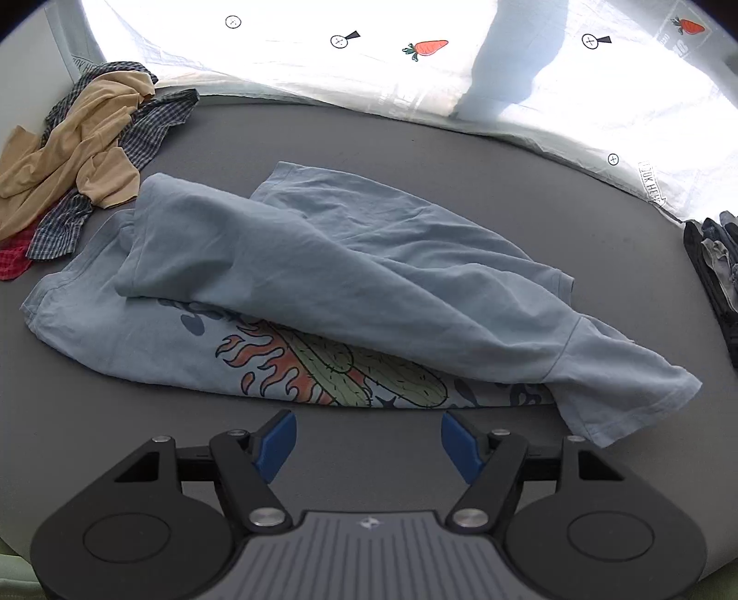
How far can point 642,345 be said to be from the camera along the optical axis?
36.6cm

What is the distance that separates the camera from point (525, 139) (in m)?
0.529

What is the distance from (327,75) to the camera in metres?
0.477

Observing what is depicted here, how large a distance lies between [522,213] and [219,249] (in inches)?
15.95

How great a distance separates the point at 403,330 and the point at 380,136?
1.271 feet

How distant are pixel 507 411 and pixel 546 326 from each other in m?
0.086

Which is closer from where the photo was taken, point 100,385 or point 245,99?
point 100,385

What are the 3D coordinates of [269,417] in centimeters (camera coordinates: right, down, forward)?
(-8.2, 6.7, 27.5)

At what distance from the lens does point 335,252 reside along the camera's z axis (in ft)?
0.843

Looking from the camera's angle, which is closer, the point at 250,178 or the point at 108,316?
the point at 108,316

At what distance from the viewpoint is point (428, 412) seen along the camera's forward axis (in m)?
0.294

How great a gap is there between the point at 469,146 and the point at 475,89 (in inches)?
4.24

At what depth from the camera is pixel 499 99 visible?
0.465 meters

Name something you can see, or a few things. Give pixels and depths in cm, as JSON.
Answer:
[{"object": "blue tee", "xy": [331, 276], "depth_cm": 26.1}]

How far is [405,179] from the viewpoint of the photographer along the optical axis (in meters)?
0.441

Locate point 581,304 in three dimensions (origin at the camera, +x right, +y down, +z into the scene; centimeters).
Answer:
(27.3, -4.1, 37.9)

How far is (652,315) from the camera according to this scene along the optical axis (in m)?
0.396

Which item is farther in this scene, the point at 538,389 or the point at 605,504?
the point at 538,389
